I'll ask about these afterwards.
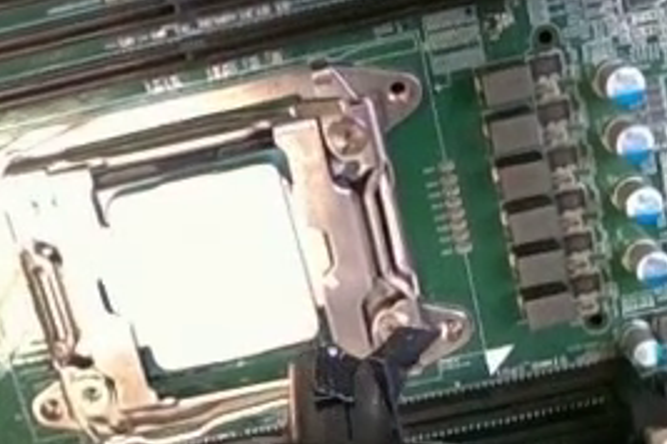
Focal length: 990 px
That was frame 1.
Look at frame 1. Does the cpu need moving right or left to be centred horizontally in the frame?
right
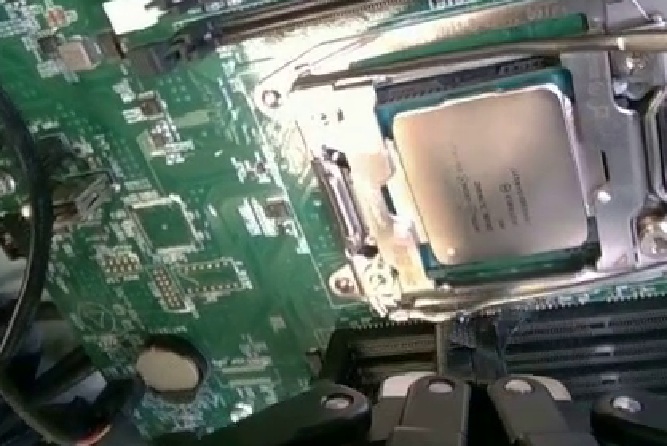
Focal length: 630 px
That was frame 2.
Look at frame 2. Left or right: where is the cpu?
right
